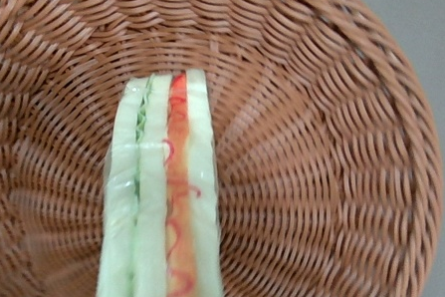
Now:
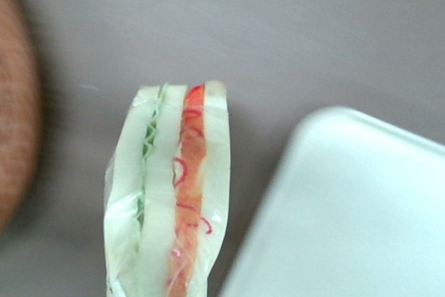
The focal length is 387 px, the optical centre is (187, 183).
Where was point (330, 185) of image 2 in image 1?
out of view
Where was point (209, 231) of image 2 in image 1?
moved
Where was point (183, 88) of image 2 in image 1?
moved
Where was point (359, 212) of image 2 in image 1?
out of view
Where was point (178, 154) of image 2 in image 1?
moved
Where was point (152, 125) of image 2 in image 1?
moved
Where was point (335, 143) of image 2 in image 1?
out of view
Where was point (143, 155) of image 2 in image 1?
moved
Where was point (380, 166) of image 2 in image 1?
out of view
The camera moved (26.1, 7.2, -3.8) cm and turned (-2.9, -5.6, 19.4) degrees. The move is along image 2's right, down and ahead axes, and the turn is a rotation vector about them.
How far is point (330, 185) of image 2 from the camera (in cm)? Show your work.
Same point in image 1: out of view, so can't triangulate
Depth: about 29.7 cm
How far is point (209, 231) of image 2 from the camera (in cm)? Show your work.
Same point in image 1: it moved, so can't triangulate
Depth: about 13.9 cm
